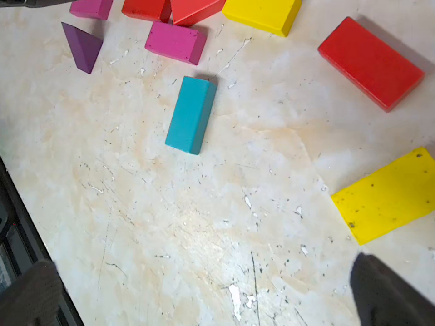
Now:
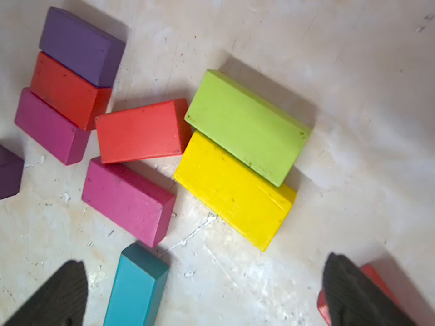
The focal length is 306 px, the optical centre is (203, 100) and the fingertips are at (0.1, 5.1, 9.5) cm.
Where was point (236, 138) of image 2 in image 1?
out of view
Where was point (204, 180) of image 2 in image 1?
[242, 4]
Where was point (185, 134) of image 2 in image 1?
out of view
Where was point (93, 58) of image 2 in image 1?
out of view
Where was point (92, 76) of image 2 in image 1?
out of view
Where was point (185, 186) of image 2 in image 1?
[229, 17]
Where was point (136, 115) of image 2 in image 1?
out of view
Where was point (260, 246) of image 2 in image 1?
[279, 27]
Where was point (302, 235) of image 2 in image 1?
[307, 27]
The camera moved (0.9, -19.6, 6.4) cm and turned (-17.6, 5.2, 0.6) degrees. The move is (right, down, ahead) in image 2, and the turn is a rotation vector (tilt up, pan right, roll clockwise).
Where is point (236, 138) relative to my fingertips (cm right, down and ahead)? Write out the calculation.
In image 1: out of view, so can't triangulate
Depth ≈ 16.0 cm
Right of the camera ≈ 1.8 cm
Down from the camera ≈ 1.8 cm
Offset = (right, down, depth) - fingertips = (1.8, 1.8, 16.0) - (0.1, 5.1, 9.5) = (1.7, -3.3, 6.5) cm
Would the fingertips close on that exact spot? no
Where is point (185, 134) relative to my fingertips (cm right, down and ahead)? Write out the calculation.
In image 1: out of view, so can't triangulate
Depth ≈ 17.9 cm
Right of the camera ≈ -1.0 cm
Down from the camera ≈ 1.8 cm
Offset = (right, down, depth) - fingertips = (-1.0, 1.8, 17.9) - (0.1, 5.1, 9.5) = (-1.1, -3.3, 8.4) cm
Would the fingertips close on that exact spot? no
